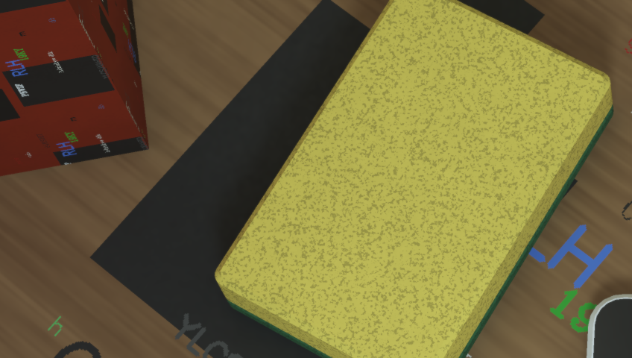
distance camera point (x=337, y=100)
Round it.
Roughly 78 cm from the viewpoint.
For this image, is point (x=562, y=321) less than 150 cm away from the camera? Yes or no?
yes
How much distance separates the camera from point (x=122, y=121)? Round it.
It's 79 cm away.
depth of point (x=401, y=184)
Round it.
About 76 cm from the camera.
Report the depth value at point (x=571, y=228). Round it.
I'd estimate 78 cm.
camera to point (x=41, y=328) distance pls
Round it.
Roughly 79 cm from the viewpoint.
